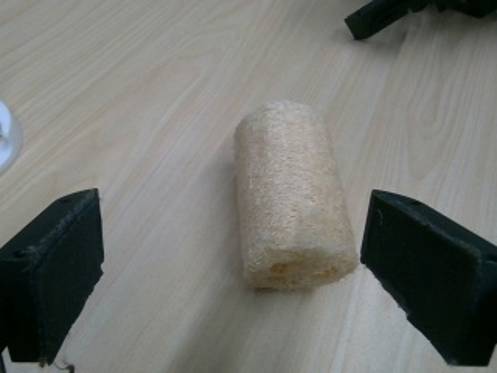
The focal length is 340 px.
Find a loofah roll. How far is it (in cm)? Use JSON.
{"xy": [292, 193], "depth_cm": 13.9}
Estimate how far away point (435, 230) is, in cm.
7.2
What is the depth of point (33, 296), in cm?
6.4
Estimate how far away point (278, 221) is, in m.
0.133
